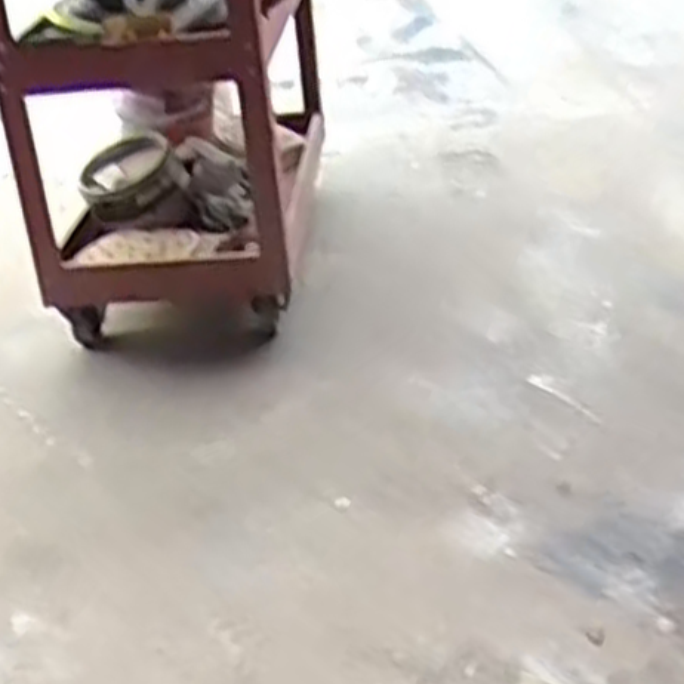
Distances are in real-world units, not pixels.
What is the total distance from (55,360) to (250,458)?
1.251 ft

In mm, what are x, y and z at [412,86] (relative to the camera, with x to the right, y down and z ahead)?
(141, -511, 2311)

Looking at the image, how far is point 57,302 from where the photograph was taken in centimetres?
151.6

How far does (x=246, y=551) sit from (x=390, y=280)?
56.1 cm

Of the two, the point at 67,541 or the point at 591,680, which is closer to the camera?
the point at 591,680

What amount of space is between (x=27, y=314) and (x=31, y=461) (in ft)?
1.035

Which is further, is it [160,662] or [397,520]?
[397,520]

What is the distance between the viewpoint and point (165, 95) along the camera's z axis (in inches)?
65.54

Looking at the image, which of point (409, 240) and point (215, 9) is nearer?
point (215, 9)

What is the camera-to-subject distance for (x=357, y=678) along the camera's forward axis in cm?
103.2

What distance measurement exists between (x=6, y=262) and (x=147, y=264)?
1.110 feet

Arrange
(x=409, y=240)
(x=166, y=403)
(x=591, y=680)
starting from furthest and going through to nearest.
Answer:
1. (x=409, y=240)
2. (x=166, y=403)
3. (x=591, y=680)

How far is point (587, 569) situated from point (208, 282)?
0.627 meters

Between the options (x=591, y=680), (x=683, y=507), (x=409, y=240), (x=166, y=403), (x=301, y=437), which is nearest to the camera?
(x=591, y=680)

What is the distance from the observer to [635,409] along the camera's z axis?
1.350 metres

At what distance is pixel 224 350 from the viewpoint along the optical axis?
5.144ft

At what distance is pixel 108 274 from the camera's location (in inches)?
59.15

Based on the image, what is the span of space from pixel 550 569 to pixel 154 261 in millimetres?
686

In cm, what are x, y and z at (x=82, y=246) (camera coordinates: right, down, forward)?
(-36.7, -13.5, 164.2)

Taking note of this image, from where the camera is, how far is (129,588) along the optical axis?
1.159m

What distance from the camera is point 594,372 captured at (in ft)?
4.719

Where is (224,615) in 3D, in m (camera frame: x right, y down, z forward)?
(-0.109, 0.250, 1.099)

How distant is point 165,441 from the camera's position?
4.607 feet
